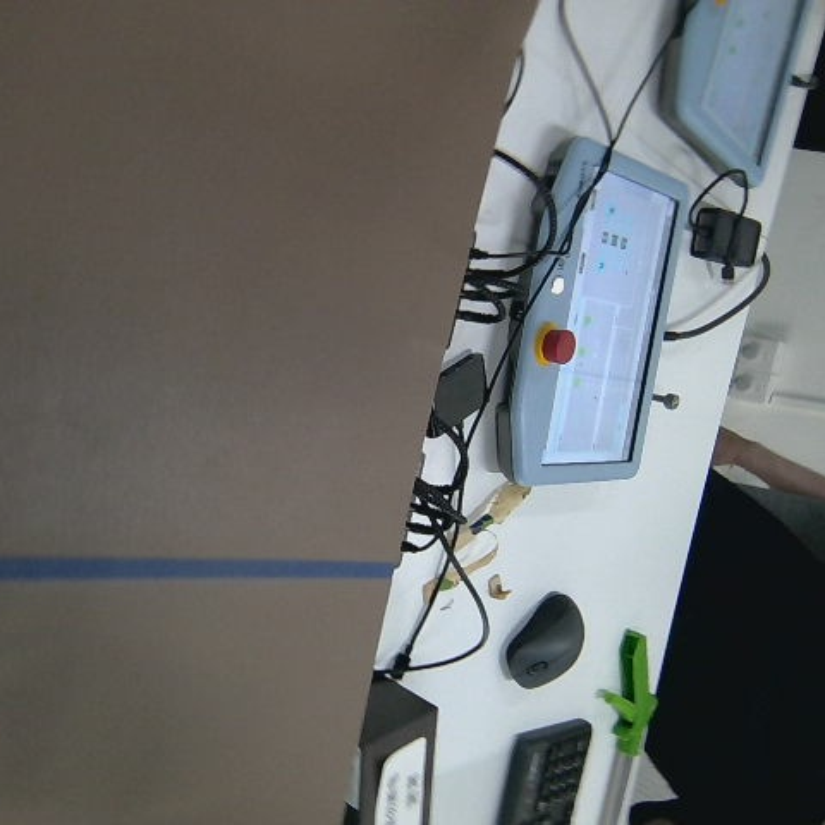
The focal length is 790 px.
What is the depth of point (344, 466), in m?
0.440
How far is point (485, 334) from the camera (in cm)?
65.7
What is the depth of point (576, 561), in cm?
83.8
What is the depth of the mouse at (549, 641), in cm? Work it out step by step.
Real span ≈ 10.0 cm
Edge pixels: (518, 683), (577, 605)
Span in pixels = √((577 − 518)² + (683 − 605)²) = 98 px
Depth = focal length × real span / span in pixels = 790 × 10.0 / 98 = 80.6 cm
